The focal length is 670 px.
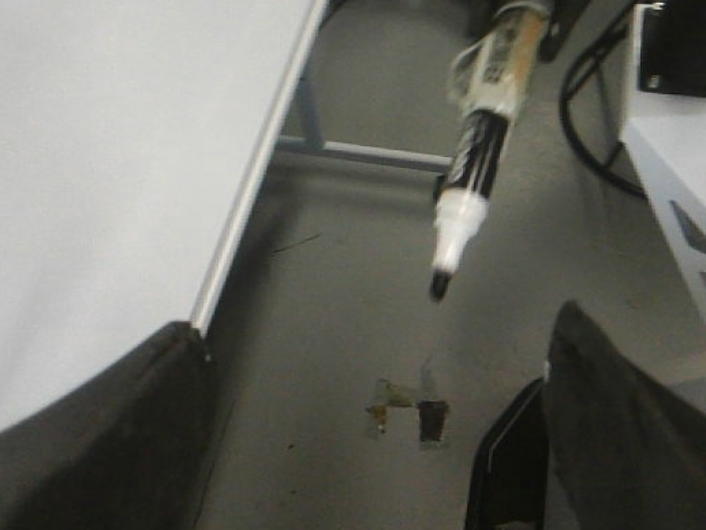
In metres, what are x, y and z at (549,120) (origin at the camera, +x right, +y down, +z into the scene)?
(0.406, -0.297, 1.353)

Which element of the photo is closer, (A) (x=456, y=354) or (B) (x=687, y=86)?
(B) (x=687, y=86)

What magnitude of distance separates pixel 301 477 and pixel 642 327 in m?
0.62

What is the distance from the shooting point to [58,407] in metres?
0.09

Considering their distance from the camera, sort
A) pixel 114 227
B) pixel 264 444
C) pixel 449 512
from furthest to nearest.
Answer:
pixel 264 444
pixel 449 512
pixel 114 227

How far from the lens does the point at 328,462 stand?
42.87 inches

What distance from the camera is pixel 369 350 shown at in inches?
45.79

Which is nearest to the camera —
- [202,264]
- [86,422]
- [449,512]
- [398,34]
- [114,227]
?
[86,422]

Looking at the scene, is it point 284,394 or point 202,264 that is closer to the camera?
point 202,264

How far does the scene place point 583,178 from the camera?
128.2 centimetres

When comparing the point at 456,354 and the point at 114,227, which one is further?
the point at 456,354

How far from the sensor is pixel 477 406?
3.615 ft

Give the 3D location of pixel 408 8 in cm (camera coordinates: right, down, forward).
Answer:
(12.7, -58.4, 149.1)

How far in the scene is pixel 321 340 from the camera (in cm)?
117.8

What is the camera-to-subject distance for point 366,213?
1281mm

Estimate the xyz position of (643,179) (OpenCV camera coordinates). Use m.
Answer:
(0.214, -0.063, 0.485)

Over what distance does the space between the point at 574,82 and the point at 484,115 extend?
129.9 cm

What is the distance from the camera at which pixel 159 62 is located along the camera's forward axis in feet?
1.58

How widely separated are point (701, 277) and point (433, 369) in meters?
0.66

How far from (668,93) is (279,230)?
0.91m

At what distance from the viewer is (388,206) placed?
4.218 ft

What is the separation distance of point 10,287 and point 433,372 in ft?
2.73

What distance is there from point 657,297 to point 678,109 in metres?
0.79
